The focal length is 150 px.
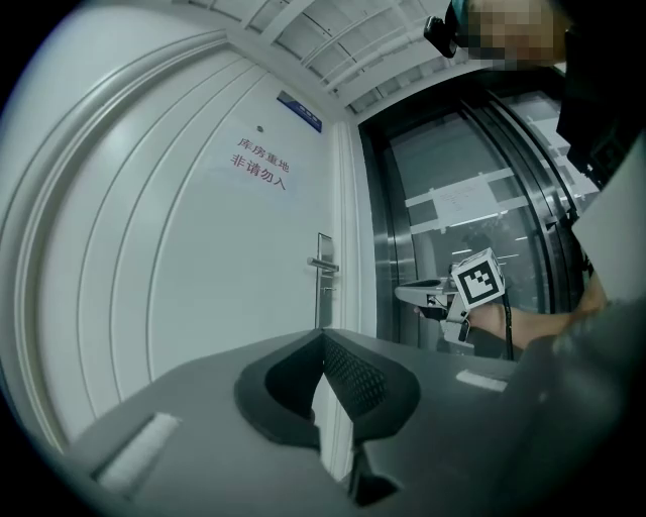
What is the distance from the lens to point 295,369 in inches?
2.85

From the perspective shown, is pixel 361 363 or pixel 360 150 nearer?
pixel 361 363

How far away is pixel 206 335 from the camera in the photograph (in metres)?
0.25

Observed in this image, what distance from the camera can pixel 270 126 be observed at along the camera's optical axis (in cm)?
44.7

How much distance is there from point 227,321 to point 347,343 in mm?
316

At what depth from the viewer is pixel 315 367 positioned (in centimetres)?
9.0

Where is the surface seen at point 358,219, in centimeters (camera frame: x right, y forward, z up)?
(16.9, 67.3, 15.7)

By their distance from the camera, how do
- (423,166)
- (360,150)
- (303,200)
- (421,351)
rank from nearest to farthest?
(421,351) < (303,200) < (423,166) < (360,150)

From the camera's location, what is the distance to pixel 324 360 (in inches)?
3.84

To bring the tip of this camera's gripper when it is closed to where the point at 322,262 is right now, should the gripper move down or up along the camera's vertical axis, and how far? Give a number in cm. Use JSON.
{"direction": "up", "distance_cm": 3.0}

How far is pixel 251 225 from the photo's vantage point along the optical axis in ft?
1.21

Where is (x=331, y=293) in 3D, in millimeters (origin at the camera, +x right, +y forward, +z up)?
(35, 525, -139)

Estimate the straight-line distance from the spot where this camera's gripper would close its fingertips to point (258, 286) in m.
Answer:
0.30

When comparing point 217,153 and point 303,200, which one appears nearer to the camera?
point 217,153

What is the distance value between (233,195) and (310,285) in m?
0.34

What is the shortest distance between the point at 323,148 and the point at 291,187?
1.210 ft

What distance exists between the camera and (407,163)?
87.4cm

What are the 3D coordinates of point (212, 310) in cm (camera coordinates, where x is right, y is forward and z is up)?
(-23.1, 27.0, -12.0)

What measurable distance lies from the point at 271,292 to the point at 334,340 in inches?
12.67

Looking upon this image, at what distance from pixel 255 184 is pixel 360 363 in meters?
0.46

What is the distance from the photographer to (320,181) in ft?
1.97

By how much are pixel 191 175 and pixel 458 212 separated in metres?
1.06

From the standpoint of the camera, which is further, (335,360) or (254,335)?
(254,335)

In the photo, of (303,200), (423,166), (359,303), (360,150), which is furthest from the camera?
(360,150)

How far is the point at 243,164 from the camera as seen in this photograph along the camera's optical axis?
0.37 metres

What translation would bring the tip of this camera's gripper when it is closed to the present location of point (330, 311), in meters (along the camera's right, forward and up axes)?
(0.023, 0.399, -0.147)

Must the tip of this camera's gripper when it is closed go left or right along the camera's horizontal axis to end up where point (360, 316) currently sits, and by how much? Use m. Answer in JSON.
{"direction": "right", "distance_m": 0.142}
